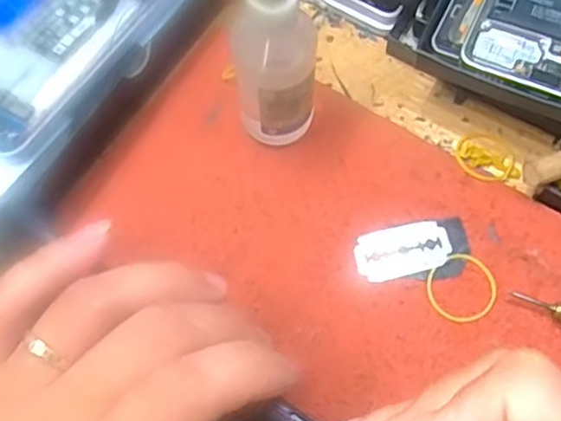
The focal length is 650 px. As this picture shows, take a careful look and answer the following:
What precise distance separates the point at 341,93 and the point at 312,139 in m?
0.034

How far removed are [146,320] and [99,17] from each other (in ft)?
0.549

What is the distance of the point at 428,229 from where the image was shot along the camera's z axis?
289mm

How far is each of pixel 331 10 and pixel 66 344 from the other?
226mm

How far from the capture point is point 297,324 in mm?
274

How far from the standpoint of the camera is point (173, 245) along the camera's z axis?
0.286 m

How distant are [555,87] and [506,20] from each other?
0.037m

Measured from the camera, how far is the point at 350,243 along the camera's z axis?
0.289m

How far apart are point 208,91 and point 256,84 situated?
64 millimetres

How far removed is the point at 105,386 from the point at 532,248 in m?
0.196

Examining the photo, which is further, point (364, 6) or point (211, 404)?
point (364, 6)

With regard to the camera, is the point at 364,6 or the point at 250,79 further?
the point at 364,6

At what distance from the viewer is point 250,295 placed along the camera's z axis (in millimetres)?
279

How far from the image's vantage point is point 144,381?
0.172m

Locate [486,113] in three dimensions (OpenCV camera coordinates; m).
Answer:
(0.101, -0.048, 0.317)

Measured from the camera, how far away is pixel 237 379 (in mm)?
176

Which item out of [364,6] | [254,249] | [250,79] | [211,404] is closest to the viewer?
[211,404]

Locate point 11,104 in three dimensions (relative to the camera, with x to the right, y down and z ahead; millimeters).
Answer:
(-113, -44, 273)

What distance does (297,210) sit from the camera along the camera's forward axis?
0.294 meters

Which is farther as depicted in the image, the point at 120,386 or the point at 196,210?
the point at 196,210

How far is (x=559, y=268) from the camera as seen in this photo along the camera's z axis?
282mm

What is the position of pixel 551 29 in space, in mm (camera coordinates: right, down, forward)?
(116, -77, 274)

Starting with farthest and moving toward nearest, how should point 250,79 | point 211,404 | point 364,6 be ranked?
point 364,6, point 250,79, point 211,404
